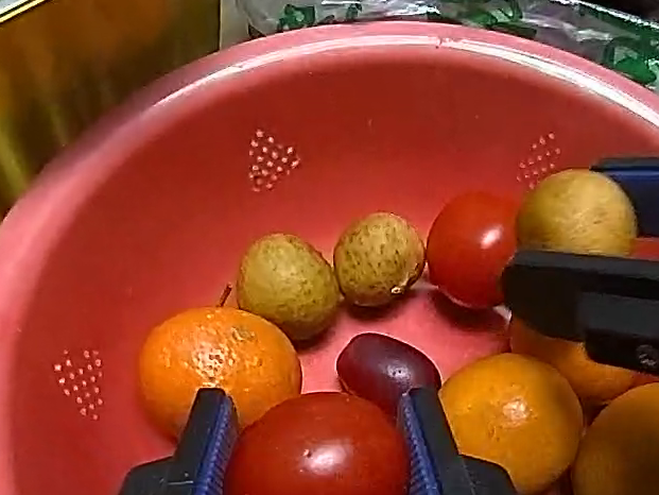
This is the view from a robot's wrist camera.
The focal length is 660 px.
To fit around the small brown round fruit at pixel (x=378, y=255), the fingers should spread 2.5 cm.
